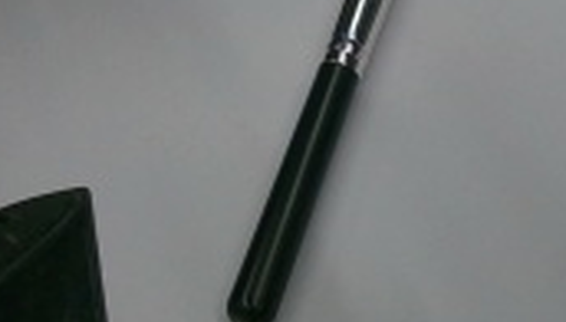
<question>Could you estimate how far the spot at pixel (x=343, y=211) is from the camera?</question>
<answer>0.187 m.</answer>
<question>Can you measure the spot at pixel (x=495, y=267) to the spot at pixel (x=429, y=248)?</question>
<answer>0.017 m.</answer>
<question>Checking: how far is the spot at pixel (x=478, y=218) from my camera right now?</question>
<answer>0.179 m.</answer>
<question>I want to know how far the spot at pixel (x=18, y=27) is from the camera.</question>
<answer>0.241 m.</answer>
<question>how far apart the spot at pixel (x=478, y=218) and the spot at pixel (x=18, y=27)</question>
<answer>0.158 m.</answer>
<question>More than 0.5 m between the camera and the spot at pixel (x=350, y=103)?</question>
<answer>No.</answer>
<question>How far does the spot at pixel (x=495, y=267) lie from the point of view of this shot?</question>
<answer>0.171 m.</answer>
